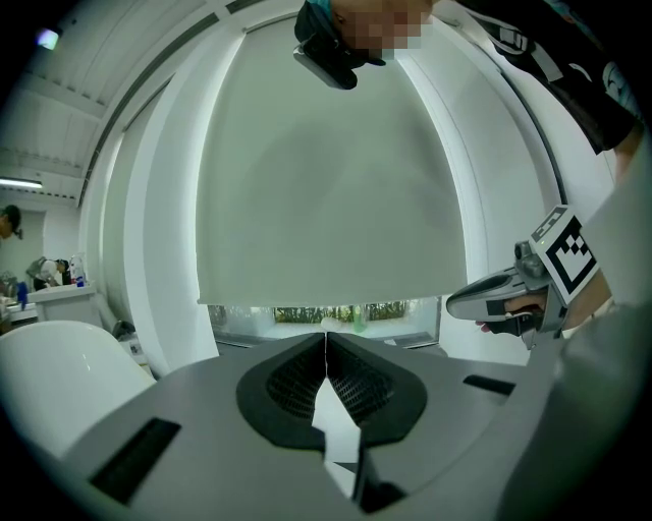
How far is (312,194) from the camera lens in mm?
362

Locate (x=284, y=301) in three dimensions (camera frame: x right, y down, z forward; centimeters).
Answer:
(-10.2, 10.7, 37.5)

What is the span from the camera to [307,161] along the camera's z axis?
360 mm

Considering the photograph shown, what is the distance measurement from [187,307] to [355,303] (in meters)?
0.520

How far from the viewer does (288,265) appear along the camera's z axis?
0.373 m

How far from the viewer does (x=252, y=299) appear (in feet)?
1.285

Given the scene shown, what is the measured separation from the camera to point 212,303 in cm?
41.4

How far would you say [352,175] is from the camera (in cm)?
34.7

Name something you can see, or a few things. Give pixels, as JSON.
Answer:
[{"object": "big window blind", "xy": [326, 174]}]

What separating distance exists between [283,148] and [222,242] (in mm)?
320

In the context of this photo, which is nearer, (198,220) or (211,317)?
(198,220)

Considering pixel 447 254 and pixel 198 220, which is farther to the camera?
pixel 198 220

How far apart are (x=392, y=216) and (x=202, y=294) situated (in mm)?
605

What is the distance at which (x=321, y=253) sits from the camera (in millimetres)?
361

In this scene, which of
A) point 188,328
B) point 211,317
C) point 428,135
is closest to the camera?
point 428,135

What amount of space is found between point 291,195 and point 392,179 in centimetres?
25.4

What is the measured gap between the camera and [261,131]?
0.369 m

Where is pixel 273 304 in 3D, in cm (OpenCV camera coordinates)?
(-13.4, 11.7, 38.0)
